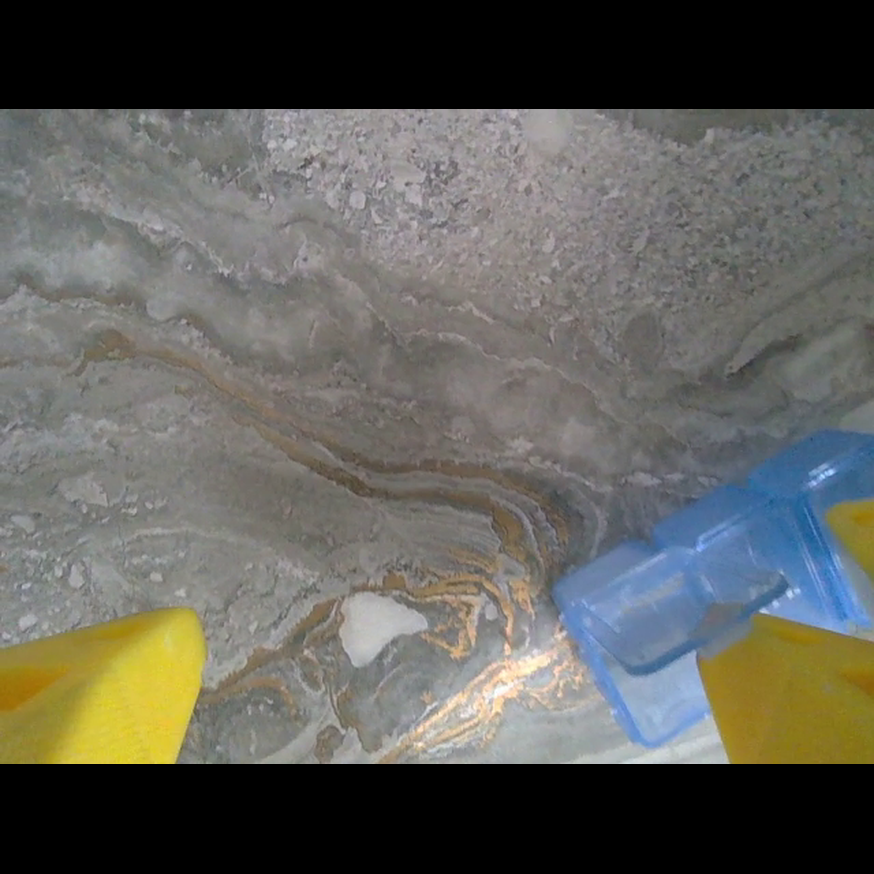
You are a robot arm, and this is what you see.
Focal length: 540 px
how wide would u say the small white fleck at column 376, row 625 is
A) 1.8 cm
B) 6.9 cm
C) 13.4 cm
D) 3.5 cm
A)
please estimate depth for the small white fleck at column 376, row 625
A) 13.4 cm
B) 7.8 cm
A)
